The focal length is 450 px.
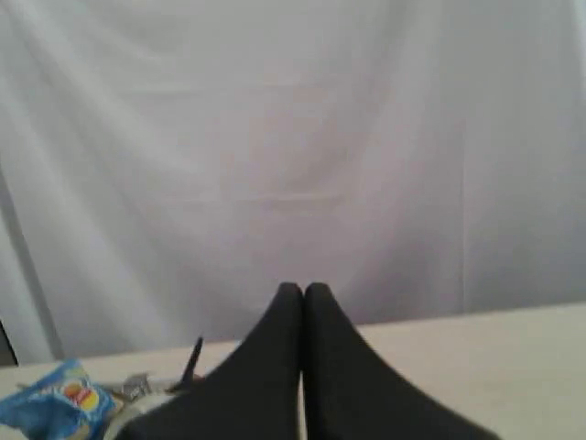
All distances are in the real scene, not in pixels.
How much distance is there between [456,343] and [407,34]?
17.04 inches

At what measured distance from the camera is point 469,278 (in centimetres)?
78.0

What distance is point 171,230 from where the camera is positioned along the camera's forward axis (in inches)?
29.56

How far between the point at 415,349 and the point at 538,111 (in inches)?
15.56

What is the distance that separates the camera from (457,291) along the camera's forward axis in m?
0.79

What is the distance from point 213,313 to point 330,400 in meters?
0.76

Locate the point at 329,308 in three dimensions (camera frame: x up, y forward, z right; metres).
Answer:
(-0.023, 0.099, 0.008)

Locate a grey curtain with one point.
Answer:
[293,137]

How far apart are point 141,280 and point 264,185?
267 mm

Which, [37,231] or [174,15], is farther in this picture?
[37,231]

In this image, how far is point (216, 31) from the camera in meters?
0.66

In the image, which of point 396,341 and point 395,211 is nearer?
point 396,341

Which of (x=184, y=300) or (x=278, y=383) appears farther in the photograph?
(x=184, y=300)

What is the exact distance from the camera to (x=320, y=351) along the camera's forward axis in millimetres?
82

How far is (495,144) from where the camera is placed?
2.291ft

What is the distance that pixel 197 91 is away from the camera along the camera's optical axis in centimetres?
68.6

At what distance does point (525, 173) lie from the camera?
0.72 meters

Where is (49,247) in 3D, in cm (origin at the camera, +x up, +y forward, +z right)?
(-7.3, 73.8, -39.2)
